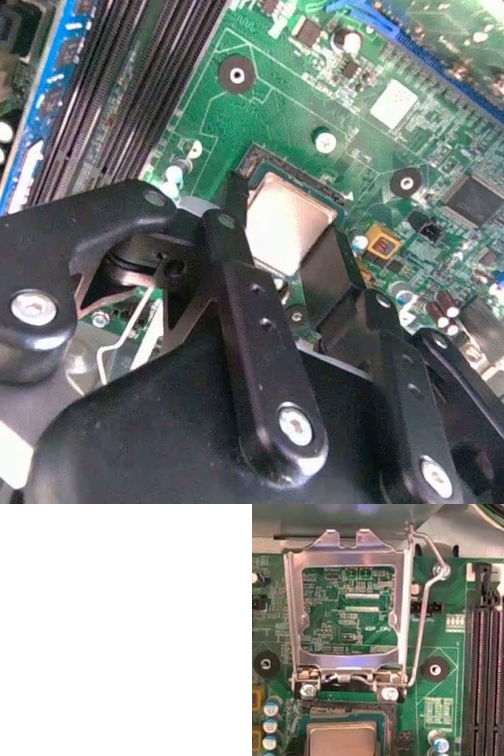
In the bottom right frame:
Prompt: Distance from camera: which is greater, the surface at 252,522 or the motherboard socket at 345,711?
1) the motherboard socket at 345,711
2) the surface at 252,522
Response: 1

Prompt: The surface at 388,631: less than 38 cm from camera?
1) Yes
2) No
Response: 1

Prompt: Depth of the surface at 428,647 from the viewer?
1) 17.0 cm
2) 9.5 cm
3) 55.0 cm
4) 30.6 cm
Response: 1

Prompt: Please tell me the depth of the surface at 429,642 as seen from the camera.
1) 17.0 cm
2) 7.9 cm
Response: 1

